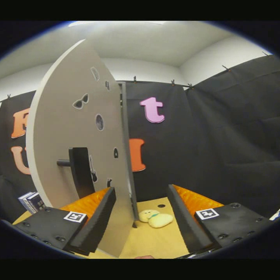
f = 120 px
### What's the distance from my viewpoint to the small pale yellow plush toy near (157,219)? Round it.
The small pale yellow plush toy near (157,219) sits about 25in away.

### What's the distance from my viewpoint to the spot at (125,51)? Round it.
The spot at (125,51) sits about 81in away.

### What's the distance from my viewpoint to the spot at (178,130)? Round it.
The spot at (178,130) sits about 39in away.

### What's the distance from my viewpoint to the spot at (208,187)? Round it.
The spot at (208,187) sits about 35in away.

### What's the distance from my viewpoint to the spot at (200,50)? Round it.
The spot at (200,50) sits about 79in away.

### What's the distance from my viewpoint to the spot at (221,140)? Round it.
The spot at (221,140) sits about 34in away.

